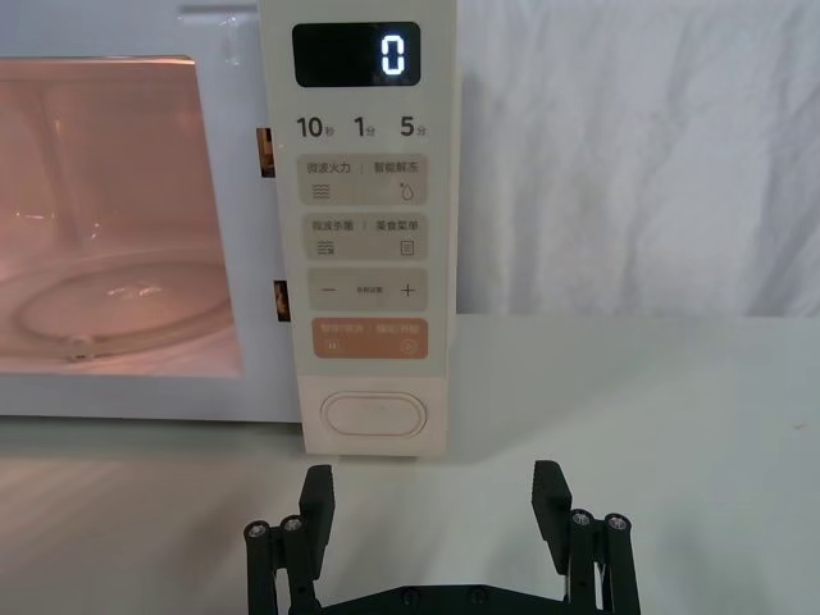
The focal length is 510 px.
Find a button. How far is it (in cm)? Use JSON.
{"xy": [393, 415], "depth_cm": 27.6}
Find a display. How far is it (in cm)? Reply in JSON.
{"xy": [335, 54], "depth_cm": 20.8}
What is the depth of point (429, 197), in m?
0.229
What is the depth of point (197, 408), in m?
0.302
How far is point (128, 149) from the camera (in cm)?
49.9
